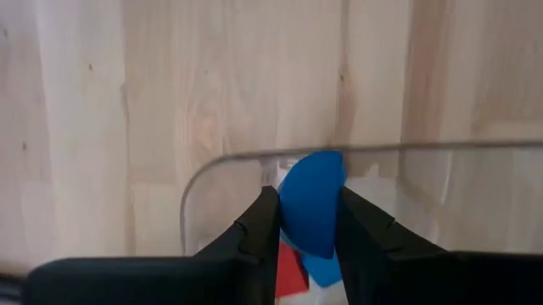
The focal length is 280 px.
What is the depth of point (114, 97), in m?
0.250
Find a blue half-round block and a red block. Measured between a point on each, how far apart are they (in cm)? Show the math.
Blue half-round block: at (314, 181), depth ≈ 9.5 cm
Red block: at (293, 280), depth ≈ 20.8 cm
Offset in the image plane ≈ 8.5 cm
Depth offset = 20.8 − 9.5 = 11.3 cm
Total distance = √(offset in the image plane² + depth offset²) = √(8.5² + 11.3²) = 14.1 cm
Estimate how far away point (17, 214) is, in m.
0.292
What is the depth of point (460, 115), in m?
0.195
